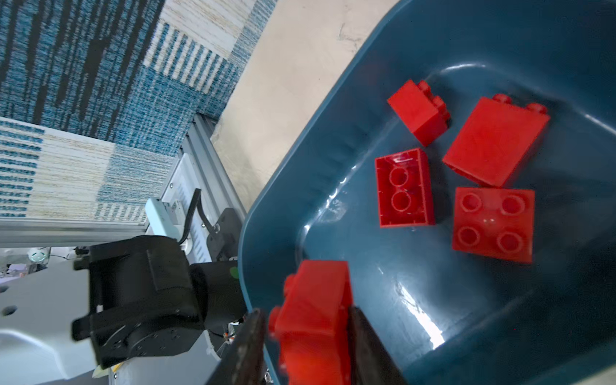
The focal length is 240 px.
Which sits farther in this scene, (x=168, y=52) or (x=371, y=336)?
(x=168, y=52)

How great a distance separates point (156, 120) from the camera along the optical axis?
17.11 inches

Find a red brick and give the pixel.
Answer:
(316, 328)

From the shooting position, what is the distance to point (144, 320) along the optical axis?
177mm

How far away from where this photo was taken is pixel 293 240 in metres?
0.243

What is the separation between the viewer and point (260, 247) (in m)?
0.217

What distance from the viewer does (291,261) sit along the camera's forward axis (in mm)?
238

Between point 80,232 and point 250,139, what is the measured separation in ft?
1.374

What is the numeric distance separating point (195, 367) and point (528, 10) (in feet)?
1.550

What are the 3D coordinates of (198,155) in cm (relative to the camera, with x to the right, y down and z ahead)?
(-19.6, -6.1, 43.4)

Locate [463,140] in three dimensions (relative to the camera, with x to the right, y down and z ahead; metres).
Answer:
(0.088, -0.028, 0.139)

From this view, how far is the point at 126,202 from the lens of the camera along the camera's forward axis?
506 millimetres

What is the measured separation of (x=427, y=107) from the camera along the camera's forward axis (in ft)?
0.512

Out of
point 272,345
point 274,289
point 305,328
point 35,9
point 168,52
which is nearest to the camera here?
point 305,328

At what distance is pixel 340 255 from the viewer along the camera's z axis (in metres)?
0.220

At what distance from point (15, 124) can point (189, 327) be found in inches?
15.61

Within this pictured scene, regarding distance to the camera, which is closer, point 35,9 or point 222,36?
point 35,9

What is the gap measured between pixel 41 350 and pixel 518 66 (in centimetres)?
33.3
